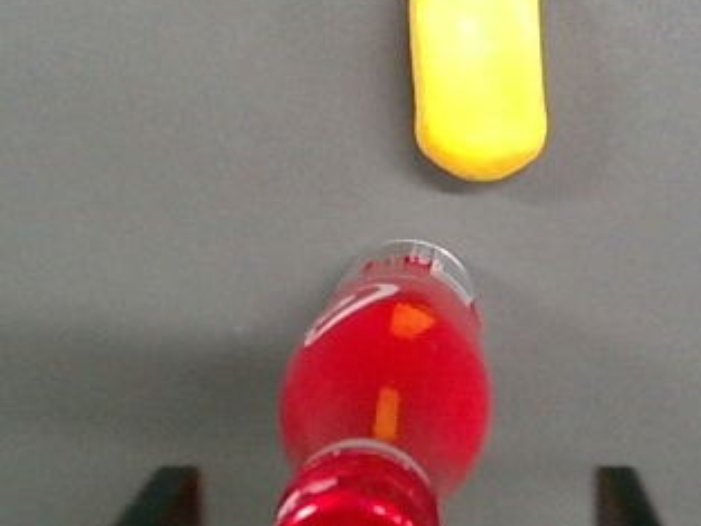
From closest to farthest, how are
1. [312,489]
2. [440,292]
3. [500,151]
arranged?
[312,489], [440,292], [500,151]

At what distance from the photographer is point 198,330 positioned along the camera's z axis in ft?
1.09

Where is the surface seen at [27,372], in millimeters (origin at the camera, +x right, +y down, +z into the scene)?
(-120, 40, 340)

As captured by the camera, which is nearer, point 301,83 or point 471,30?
point 471,30

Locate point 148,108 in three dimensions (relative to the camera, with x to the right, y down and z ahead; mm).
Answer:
(-72, -57, 319)

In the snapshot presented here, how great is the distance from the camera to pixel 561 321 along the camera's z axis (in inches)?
12.55

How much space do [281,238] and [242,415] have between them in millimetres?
69

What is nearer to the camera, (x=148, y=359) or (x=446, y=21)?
(x=446, y=21)

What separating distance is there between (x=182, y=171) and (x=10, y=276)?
7.6cm

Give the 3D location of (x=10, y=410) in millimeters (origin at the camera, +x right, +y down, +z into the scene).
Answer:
(-127, 55, 343)

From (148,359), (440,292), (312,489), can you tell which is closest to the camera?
(312,489)

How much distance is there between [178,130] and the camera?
0.32 metres

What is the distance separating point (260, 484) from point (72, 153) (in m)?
0.14

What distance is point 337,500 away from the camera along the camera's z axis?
0.14 metres

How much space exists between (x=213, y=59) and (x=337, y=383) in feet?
0.55

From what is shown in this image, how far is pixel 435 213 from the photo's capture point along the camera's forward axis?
0.32 metres

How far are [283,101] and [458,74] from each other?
7.5cm

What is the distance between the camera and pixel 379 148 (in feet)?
1.03

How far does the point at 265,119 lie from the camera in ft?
1.03

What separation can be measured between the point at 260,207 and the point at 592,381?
5.51 inches

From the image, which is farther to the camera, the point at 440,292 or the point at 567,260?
the point at 567,260

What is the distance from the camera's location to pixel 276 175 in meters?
0.32

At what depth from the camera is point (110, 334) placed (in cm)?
33.5
